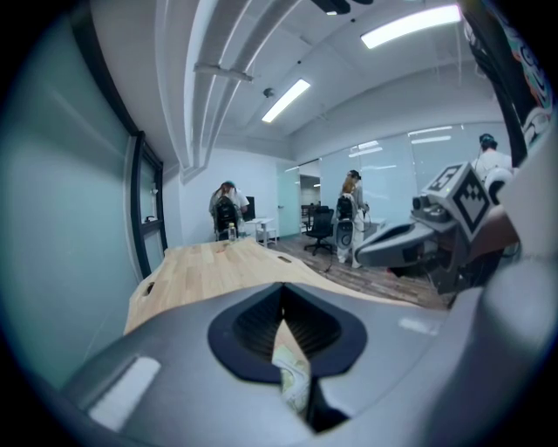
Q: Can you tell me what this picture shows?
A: A fisheye view of a white-walled office with a light wooden table, black chairs, glass partitions and a few people in the background, with robotic gripper parts in the foreground.
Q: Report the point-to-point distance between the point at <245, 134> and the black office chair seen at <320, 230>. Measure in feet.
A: 10.4 feet
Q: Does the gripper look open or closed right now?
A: Mostly closed, around something
